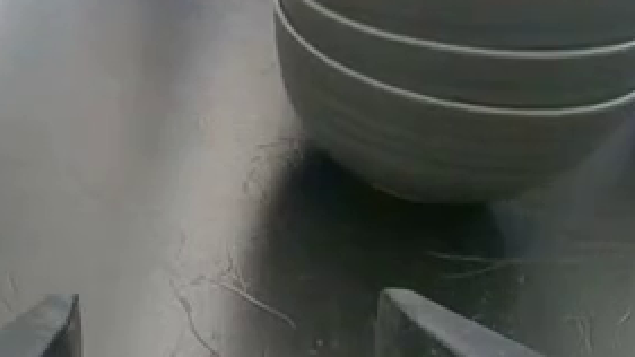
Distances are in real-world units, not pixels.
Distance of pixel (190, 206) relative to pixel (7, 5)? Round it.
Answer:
22 centimeters
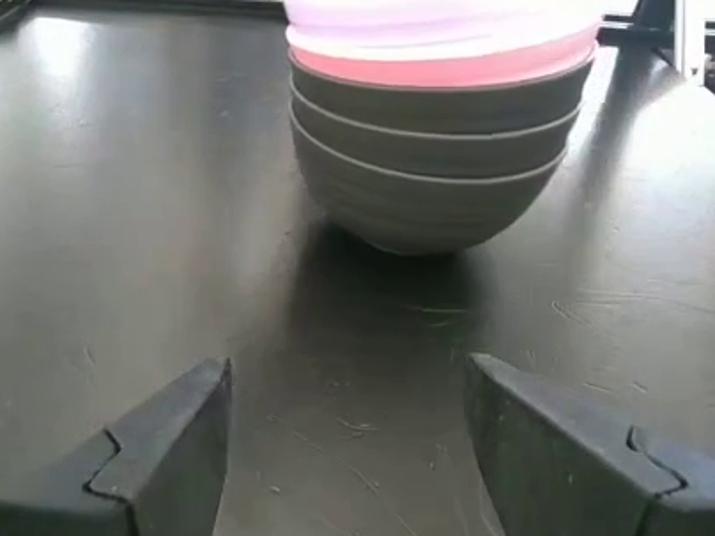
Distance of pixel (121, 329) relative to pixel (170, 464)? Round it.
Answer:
23 centimeters
